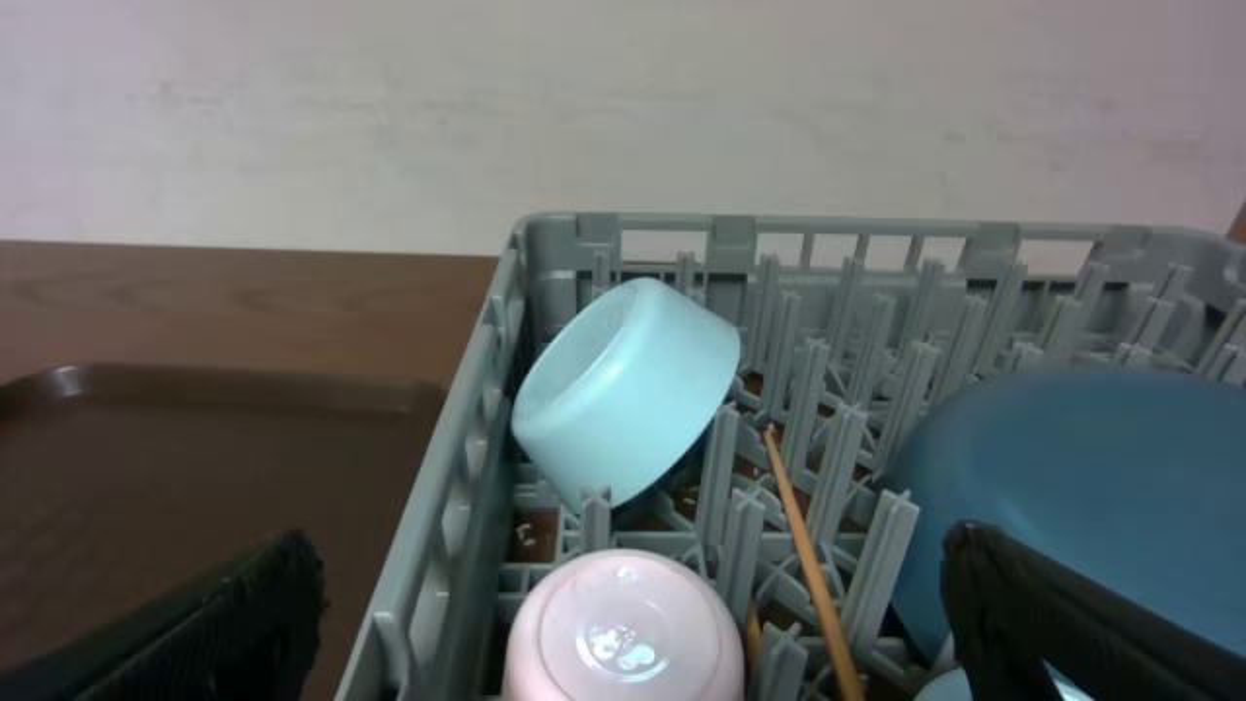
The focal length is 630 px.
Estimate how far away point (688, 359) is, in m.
0.261
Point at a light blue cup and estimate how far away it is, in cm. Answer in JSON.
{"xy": [629, 376], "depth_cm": 25.1}
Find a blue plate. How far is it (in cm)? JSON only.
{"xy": [1087, 458], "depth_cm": 22.6}
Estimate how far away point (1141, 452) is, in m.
0.224
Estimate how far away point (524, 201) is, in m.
0.593
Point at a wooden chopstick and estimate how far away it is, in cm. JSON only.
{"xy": [832, 631], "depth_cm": 24.8}
